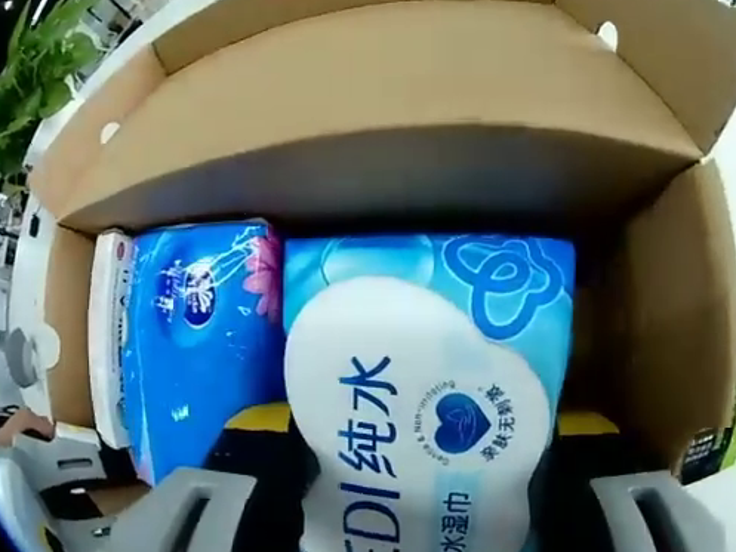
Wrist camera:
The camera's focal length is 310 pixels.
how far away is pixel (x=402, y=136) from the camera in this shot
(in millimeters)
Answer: I'd say 62 mm.
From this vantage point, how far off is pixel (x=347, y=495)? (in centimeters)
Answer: It's 7.7 cm away.
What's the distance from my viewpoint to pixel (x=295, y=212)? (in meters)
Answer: 0.098 m from the camera.
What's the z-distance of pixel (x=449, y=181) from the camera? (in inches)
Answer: The depth is 2.9 in.
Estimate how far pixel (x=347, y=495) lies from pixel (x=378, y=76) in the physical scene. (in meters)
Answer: 0.122 m or so.
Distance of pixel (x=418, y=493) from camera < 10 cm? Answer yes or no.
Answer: Yes.
